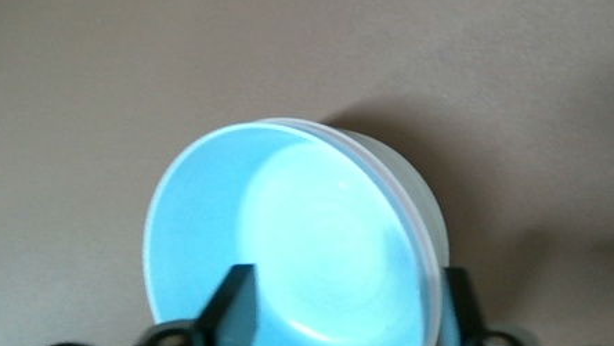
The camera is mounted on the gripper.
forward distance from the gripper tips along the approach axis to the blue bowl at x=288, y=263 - 7cm
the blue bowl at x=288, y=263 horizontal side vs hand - Left
